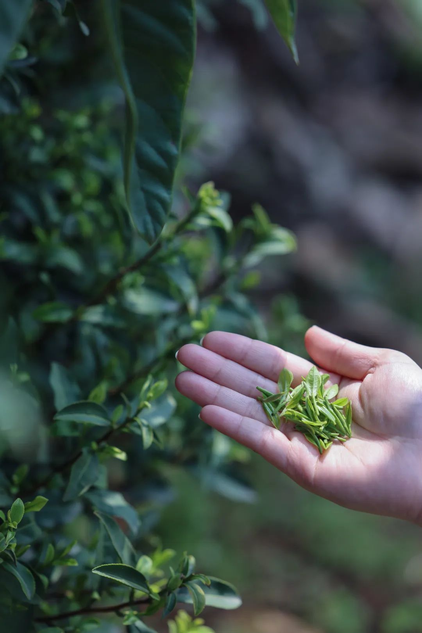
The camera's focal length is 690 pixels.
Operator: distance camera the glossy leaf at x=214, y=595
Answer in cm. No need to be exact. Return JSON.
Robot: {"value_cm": 40}
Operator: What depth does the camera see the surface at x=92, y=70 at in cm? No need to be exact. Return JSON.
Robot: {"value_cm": 57}
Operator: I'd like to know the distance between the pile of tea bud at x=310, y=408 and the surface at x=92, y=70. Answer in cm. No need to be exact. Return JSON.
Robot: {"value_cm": 33}
